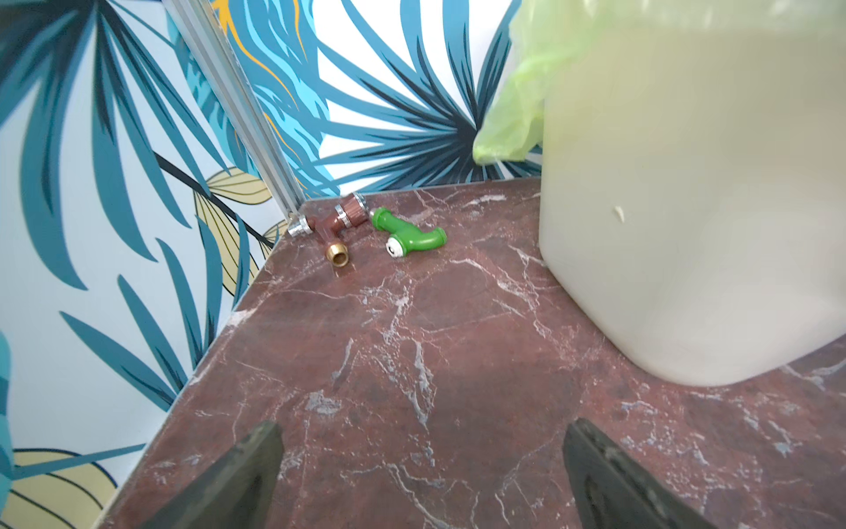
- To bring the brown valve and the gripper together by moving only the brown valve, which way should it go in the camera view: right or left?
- right
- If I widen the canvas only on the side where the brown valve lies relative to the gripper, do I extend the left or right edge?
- left
